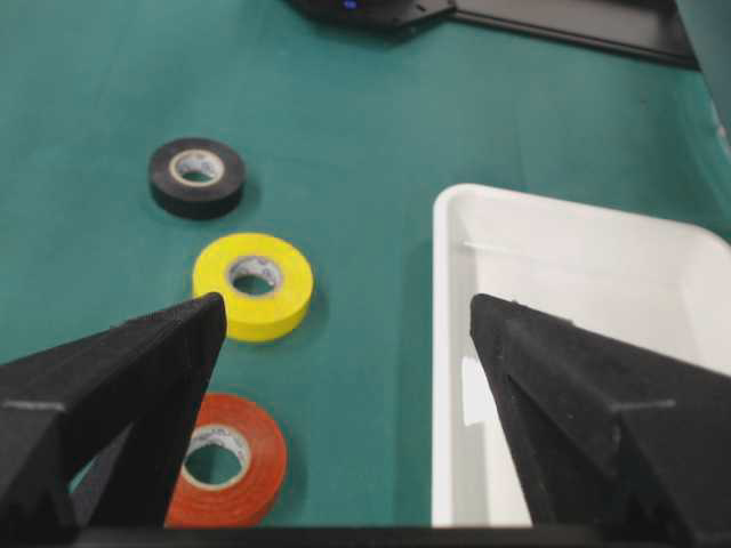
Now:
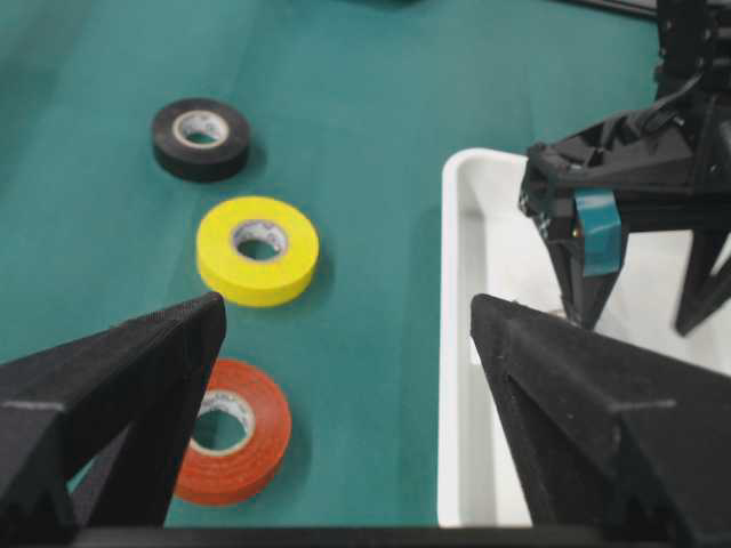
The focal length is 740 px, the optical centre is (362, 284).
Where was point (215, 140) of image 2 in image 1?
[211, 179]
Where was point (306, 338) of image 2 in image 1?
[301, 372]
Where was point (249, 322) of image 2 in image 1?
[246, 358]
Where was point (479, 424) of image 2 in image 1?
[472, 456]
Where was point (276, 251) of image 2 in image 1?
[271, 286]
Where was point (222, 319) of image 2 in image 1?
on the gripper
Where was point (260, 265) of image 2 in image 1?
[256, 300]
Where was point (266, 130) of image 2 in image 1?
[261, 168]
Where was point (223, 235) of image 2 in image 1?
[219, 271]
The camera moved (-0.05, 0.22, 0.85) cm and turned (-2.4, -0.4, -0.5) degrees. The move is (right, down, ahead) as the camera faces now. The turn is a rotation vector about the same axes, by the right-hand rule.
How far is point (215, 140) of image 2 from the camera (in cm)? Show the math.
Same point in image 1: (211, 179)
Lens distortion: small
Corrected for the turn = (211, 179) rotated by (2.4, 0.4, 0.5) degrees = (216, 146)
Disparity in y = 146 − 140 = 6 px, too small to triangulate
Estimated depth ≈ 52.4 cm
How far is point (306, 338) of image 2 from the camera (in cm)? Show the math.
Same point in image 1: (301, 372)
Lens distortion: small
Corrected for the turn = (301, 372) rotated by (2.4, 0.4, 0.5) degrees = (306, 340)
Disparity in y = 340 − 338 = 2 px, too small to triangulate
Estimated depth ≈ 43.9 cm
